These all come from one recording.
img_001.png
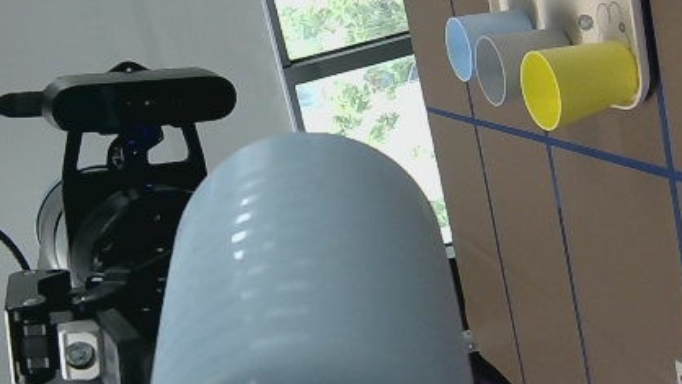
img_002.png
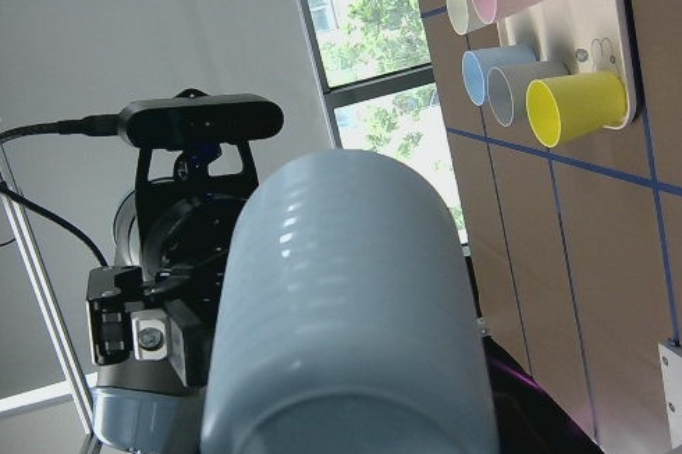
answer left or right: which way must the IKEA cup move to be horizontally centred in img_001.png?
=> Left
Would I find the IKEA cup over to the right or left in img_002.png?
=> Right
